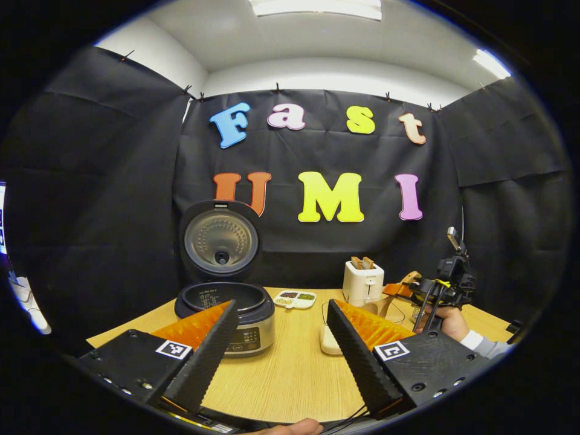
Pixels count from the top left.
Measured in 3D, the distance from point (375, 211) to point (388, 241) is one hundred eighty-seven millimetres.
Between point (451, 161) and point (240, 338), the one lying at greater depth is point (451, 161).
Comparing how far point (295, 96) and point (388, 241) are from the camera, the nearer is point (388, 241).
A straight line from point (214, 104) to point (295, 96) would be five hundred sixty-four millimetres long.
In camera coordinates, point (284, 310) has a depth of six hundred seven millimetres.
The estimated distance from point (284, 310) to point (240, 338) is three hundred fifty-two millimetres.
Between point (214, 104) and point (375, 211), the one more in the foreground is point (375, 211).
